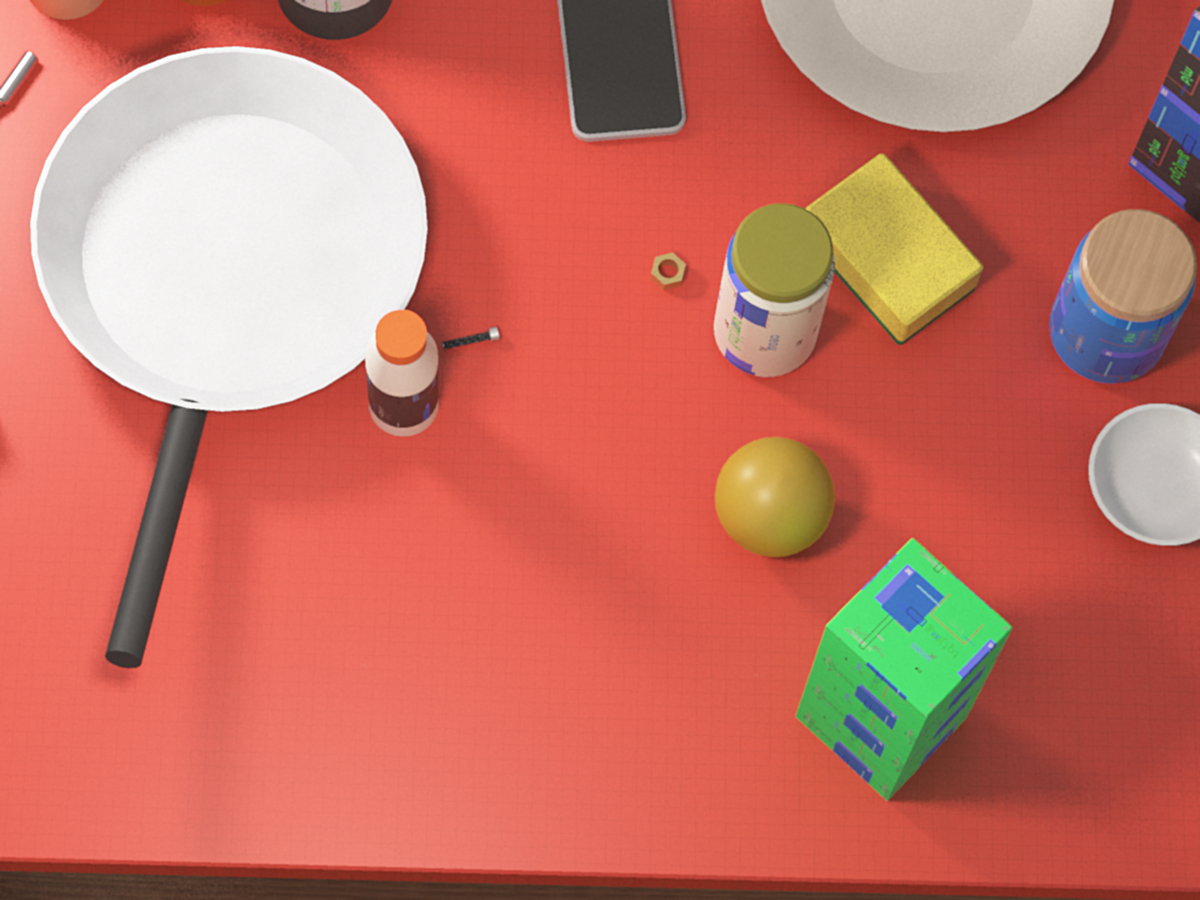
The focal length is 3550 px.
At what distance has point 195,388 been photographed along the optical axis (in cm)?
216.5

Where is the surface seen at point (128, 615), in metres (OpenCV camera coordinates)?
(-0.272, 0.095, 2.046)

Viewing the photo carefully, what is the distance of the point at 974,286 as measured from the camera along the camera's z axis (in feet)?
7.217

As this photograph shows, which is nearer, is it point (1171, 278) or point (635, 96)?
point (1171, 278)

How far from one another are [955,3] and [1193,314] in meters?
0.254

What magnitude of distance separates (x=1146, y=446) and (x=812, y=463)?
0.728 ft

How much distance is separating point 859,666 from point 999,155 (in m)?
0.440

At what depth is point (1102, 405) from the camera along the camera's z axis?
218.8 cm

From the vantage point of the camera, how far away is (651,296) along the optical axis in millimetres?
2201

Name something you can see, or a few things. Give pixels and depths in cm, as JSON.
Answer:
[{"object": "box", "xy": [900, 668], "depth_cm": 192.9}, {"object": "bottle", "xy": [402, 374], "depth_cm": 207.7}]

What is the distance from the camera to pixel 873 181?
2.192 metres

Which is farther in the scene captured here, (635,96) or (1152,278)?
(635,96)

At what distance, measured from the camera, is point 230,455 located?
2.156 meters

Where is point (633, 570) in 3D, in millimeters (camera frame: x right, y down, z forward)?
(20, 73, 2142)

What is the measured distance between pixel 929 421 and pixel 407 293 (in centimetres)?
33.0

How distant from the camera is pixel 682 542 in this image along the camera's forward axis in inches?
84.59

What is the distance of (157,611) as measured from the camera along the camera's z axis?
212.2 centimetres
